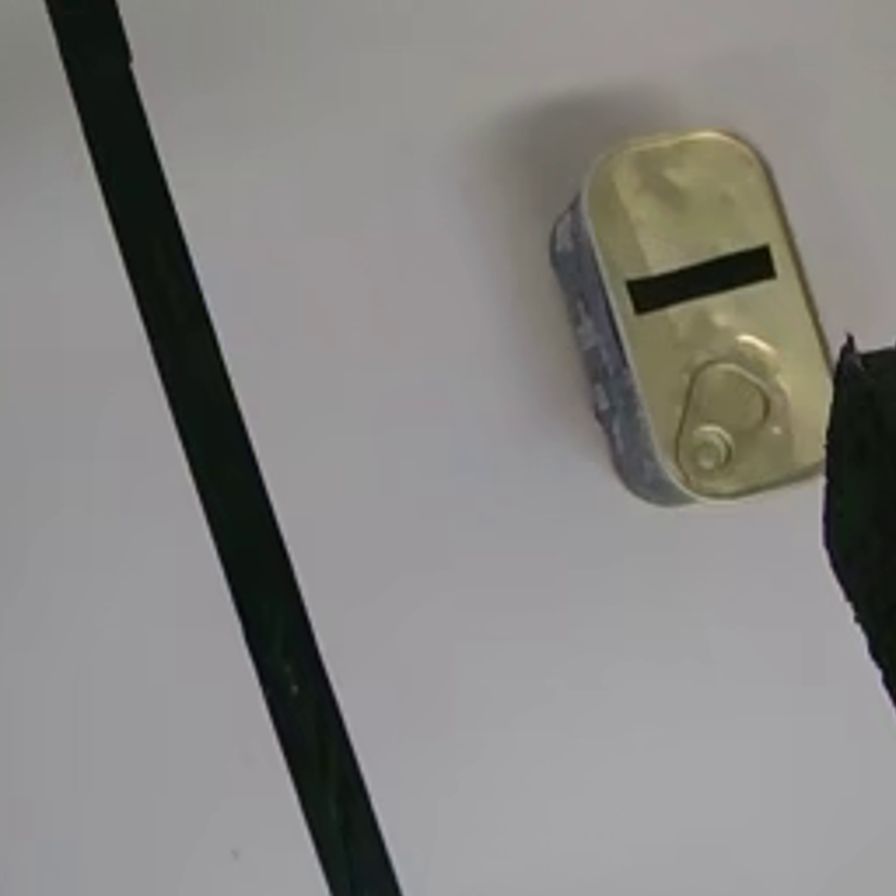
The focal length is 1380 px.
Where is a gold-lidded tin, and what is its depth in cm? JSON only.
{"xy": [705, 316], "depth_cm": 37.0}
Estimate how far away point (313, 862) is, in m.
0.361
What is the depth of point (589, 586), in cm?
39.2
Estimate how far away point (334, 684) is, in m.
0.373
